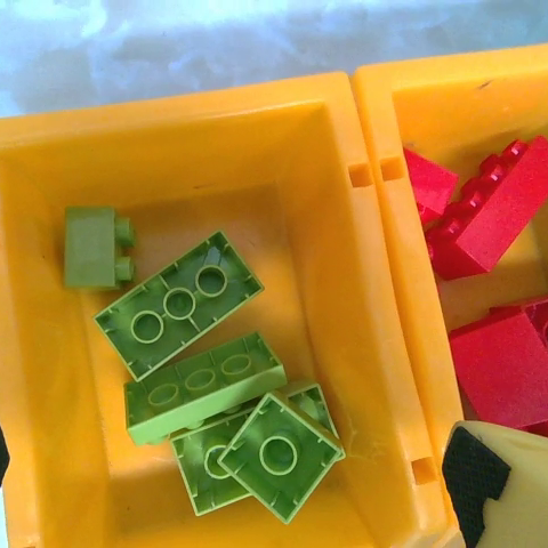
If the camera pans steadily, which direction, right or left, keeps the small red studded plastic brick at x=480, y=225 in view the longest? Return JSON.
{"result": "right"}

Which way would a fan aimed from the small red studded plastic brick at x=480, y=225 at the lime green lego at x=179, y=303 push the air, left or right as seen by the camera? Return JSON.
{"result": "left"}

